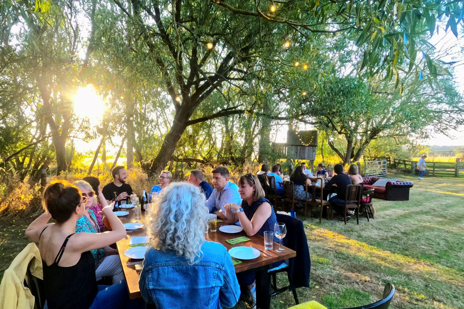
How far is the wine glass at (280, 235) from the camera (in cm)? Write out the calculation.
Edge pixels: (280, 223), (280, 252)
True size ≈ 25.5 cm
Size in pixels = 252 - 223 = 29 px
Focal length ≈ 240 px
Distance from the camera = focal length * true size / size in pixels = 240 * 25.5 / 29 = 211.0 cm
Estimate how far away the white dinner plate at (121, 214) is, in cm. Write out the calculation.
Edge pixels: (114, 214), (129, 213)
True size ≈ 19.7 cm
Size in pixels = sqrt((129 - 114)^2 + (214 - 213)^2) = 15 px
Distance from the camera = focal length * true size / size in pixels = 240 * 19.7 / 15 = 315.2 cm
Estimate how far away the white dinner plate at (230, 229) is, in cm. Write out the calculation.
Edge pixels: (218, 229), (242, 229)
True size ≈ 24.8 cm
Size in pixels = 242 - 218 = 24 px
Distance from the camera = focal length * true size / size in pixels = 240 * 24.8 / 24 = 248.0 cm
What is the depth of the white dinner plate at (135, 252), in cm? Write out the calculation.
Edge pixels: (124, 252), (145, 252)
True size ≈ 17.0 cm
Size in pixels = 145 - 124 = 21 px
Distance from the camera = focal length * true size / size in pixels = 240 * 17.0 / 21 = 194.3 cm
